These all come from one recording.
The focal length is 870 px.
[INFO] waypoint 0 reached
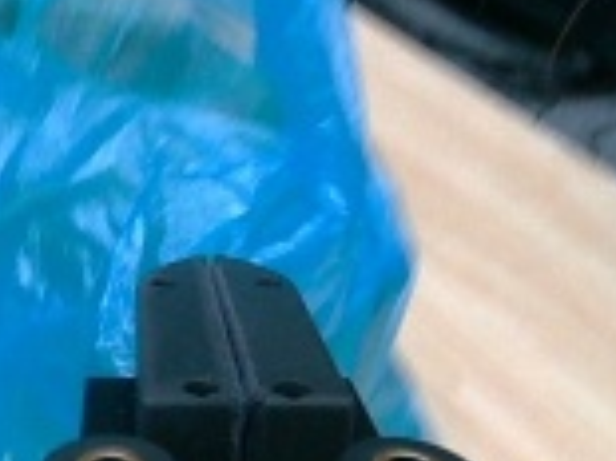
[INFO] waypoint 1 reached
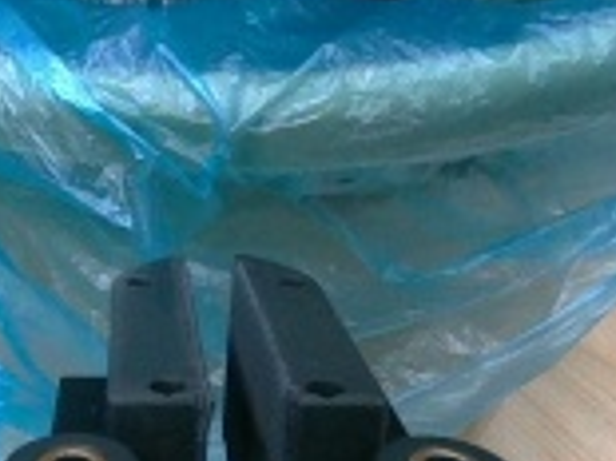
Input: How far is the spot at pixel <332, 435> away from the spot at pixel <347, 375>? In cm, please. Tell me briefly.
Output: Estimated: 0.6cm.
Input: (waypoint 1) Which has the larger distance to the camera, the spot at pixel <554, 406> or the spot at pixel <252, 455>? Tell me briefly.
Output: The spot at pixel <554, 406>, by depth.
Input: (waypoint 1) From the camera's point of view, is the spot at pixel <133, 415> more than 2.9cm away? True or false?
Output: True.
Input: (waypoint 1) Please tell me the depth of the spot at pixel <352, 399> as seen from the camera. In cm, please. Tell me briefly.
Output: 7.6cm or so.
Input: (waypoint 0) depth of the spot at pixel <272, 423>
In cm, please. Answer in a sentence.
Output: It's about 7.6cm away.
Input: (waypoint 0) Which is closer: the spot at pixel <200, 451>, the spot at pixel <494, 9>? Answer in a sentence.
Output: It's the spot at pixel <200, 451>.
